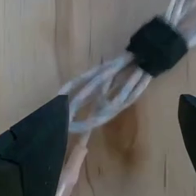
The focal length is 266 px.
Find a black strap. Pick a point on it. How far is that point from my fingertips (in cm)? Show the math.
Where the fingertips would meet: pixel (128, 104), depth ≈ 10.9 cm
Black strap: pixel (156, 44), depth ≈ 11.8 cm
Forward = object depth - fingertip depth = 11.8 - 10.9 = 0.9 cm
Right of the fingertips ≈ 1.3 cm
Down from the fingertips ≈ -2.5 cm
Total distance = sqrt(forward^2 + right^2 + down^2) = sqrt(0.9^2 + 1.3^2 + (-2.5)^2) = 3.0 cm
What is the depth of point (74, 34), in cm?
14.5
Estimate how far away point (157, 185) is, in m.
0.127
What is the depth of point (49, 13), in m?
0.150
